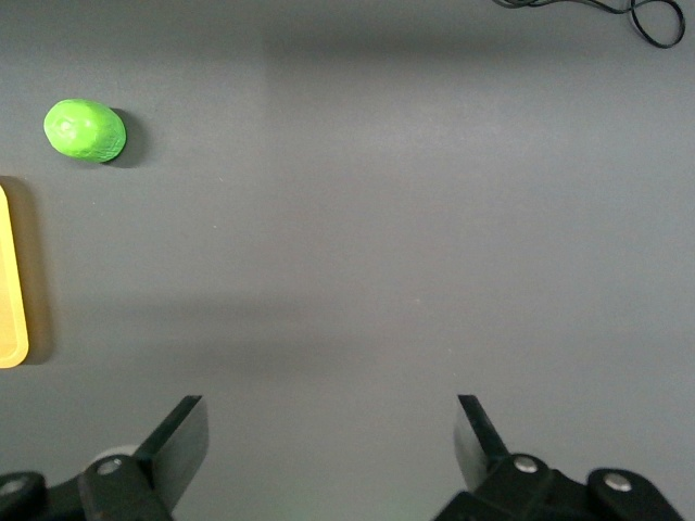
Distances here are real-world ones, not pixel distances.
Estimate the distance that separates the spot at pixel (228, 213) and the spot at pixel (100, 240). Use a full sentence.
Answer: The actual distance between the spot at pixel (228, 213) and the spot at pixel (100, 240) is close to 18.0 centimetres.
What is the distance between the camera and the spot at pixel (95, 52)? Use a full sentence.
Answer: Seen from the camera, the spot at pixel (95, 52) lies at a depth of 52.1 centimetres.
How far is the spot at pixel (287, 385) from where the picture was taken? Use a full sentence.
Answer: The picture puts the spot at pixel (287, 385) at a depth of 60.2 centimetres.
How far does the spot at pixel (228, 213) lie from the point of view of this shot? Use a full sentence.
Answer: The range from the camera to the spot at pixel (228, 213) is 55.7 centimetres.
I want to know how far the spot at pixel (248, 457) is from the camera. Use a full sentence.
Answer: The depth at the spot at pixel (248, 457) is 62.3 centimetres.
